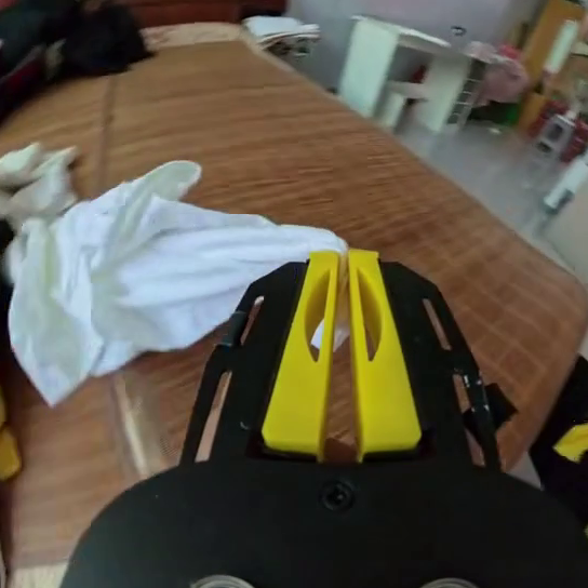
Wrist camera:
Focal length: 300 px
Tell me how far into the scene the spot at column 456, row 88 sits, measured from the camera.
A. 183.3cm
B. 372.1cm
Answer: A
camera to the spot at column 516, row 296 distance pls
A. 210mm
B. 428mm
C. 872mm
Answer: B
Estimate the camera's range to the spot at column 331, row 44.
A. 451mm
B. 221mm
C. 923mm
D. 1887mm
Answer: D
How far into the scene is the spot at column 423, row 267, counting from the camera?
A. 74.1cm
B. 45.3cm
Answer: B
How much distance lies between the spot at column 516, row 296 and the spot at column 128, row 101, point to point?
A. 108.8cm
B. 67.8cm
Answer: A
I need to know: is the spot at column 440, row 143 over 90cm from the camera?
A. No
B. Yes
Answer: B
